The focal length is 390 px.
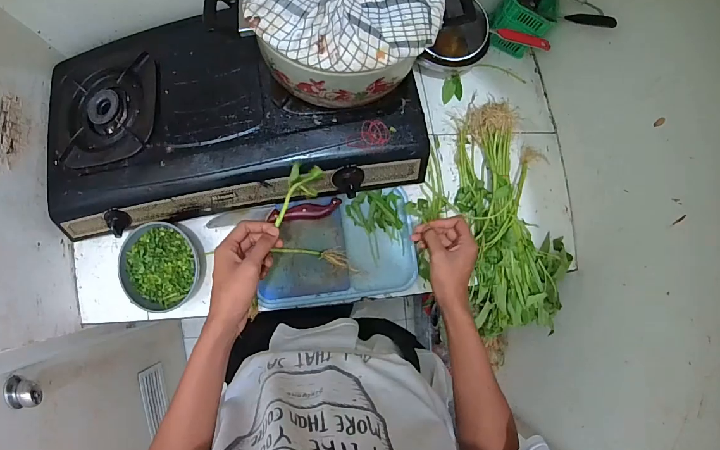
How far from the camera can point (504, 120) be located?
0.721 metres

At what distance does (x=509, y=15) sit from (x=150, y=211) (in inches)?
31.88

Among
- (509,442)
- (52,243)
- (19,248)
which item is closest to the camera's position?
(509,442)

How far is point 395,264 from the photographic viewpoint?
71.3 cm

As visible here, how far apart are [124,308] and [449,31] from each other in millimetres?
888

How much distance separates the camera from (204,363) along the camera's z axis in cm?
39.8

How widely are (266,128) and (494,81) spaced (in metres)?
0.517

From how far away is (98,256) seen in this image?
2.199 ft

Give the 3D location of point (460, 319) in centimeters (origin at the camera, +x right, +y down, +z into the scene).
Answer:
(14.1, 12.7, 51.5)

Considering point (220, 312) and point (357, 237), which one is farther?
point (357, 237)

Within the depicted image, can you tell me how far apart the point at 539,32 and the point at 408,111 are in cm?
39.1

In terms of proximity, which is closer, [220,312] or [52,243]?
[220,312]

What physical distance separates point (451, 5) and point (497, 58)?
370 millimetres

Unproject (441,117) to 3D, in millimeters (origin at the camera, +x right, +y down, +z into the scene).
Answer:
(169, -218, 763)

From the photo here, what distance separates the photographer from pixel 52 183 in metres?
0.559

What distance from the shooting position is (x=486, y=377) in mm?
463

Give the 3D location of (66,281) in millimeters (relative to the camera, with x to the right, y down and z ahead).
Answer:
(-596, 107, 625)

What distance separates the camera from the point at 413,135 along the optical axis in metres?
0.630

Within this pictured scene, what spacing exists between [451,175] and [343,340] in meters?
0.412

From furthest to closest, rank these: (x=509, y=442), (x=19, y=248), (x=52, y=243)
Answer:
(x=52, y=243)
(x=19, y=248)
(x=509, y=442)

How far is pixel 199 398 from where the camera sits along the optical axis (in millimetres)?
385

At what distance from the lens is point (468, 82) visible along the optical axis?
0.788 metres
